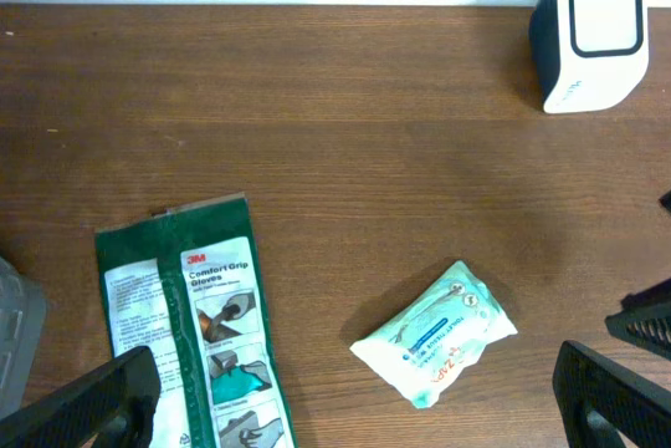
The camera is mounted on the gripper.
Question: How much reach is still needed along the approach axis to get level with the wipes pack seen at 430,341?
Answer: 0.19 m from the fingertips.

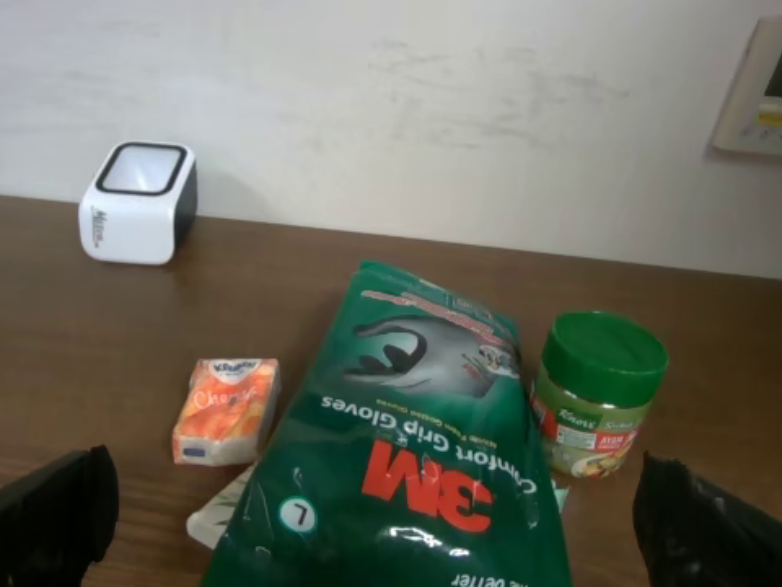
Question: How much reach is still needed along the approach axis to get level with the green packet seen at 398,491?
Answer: 0.10 m from the fingertips.

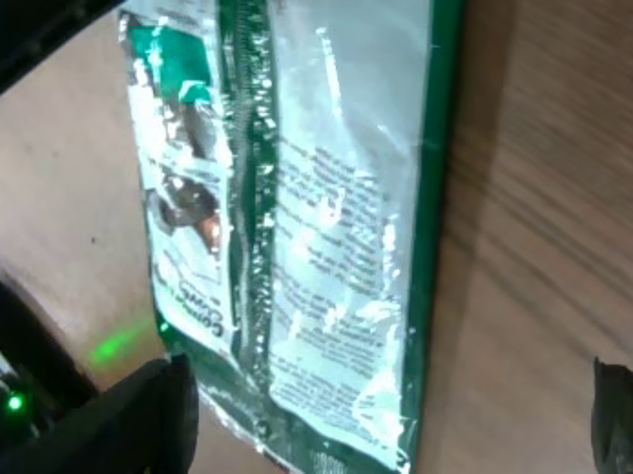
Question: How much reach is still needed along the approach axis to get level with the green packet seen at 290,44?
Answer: 0.09 m from the fingertips.

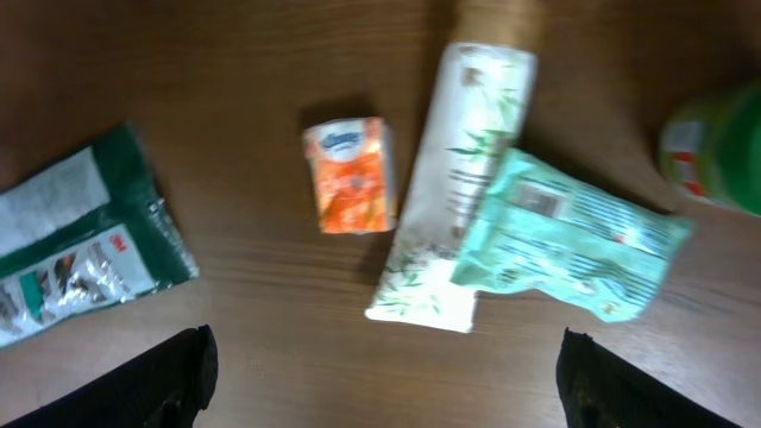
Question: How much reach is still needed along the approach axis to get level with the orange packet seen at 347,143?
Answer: 0.17 m from the fingertips.

